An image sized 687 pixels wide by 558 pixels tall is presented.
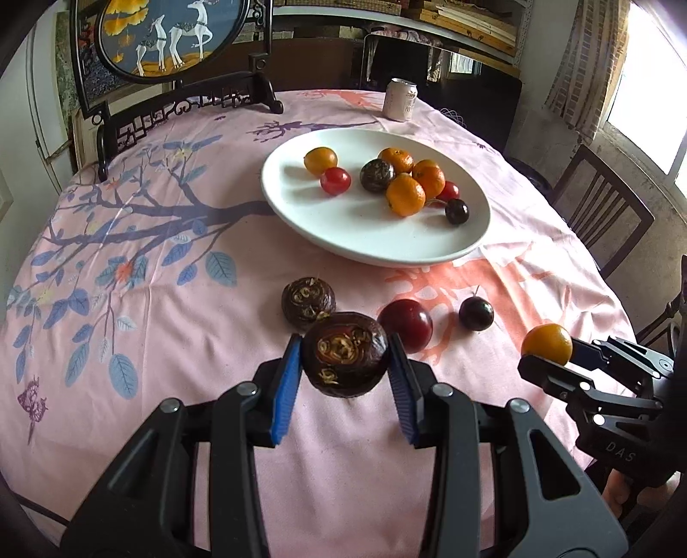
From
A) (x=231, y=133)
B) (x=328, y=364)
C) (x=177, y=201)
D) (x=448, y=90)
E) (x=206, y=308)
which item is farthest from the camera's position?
(x=448, y=90)

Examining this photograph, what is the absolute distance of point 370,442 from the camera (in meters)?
0.142

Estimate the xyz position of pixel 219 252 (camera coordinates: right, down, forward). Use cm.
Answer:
(-11.4, -1.8, 22.2)

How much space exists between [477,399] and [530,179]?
1.449 metres

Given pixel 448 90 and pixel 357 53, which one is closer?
pixel 357 53

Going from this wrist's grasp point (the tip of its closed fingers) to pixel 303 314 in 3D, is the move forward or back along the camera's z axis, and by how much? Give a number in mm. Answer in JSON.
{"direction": "forward", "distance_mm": 45}

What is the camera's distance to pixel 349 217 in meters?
0.259

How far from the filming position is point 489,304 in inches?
7.47

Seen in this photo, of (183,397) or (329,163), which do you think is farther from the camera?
(329,163)

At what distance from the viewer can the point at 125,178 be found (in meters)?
0.295

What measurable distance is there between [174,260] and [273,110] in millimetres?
413

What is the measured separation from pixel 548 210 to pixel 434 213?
245mm

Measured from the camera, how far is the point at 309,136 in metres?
0.315

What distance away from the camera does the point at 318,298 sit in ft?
0.599

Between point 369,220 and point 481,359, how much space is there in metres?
0.167

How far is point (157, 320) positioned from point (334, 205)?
0.201m

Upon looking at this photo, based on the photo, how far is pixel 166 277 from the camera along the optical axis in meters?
0.198

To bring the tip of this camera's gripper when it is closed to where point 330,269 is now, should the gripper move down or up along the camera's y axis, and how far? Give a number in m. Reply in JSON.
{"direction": "up", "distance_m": 0.037}

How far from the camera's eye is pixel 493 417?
2.69 inches

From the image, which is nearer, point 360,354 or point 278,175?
point 360,354

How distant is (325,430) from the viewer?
145 mm

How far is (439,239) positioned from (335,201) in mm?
114

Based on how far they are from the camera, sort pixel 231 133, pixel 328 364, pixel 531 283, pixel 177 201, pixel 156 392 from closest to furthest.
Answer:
pixel 328 364 → pixel 156 392 → pixel 531 283 → pixel 177 201 → pixel 231 133

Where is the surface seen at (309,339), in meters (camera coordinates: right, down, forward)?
(-0.015, 0.030, 0.114)

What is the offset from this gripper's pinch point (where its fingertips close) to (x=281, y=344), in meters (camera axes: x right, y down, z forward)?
(-0.044, 0.017, 0.048)

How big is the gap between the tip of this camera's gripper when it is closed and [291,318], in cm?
6.0

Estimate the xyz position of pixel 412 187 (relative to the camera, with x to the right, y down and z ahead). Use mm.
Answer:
(68, -83, 244)
